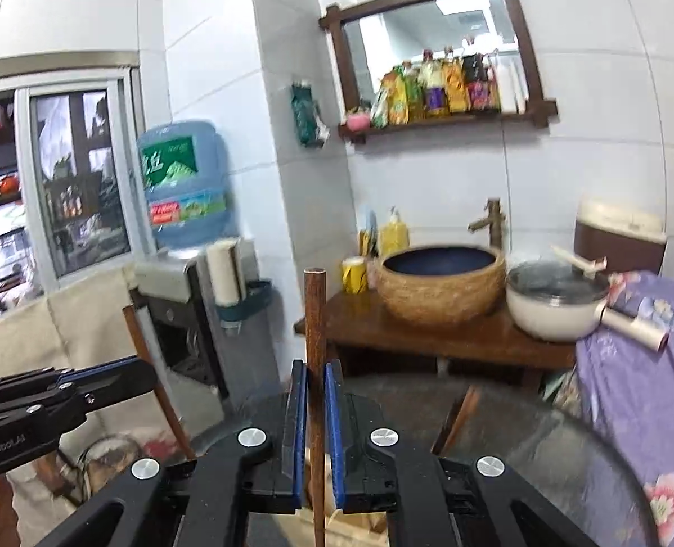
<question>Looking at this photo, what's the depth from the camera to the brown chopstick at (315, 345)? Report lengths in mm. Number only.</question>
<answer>122</answer>
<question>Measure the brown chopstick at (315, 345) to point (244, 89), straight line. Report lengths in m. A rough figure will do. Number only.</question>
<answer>1.05</answer>
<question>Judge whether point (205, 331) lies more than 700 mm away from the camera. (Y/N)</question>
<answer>Y.</answer>
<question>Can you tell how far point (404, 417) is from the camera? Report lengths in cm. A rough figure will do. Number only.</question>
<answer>57</answer>
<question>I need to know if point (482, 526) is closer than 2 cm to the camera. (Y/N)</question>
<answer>N.</answer>
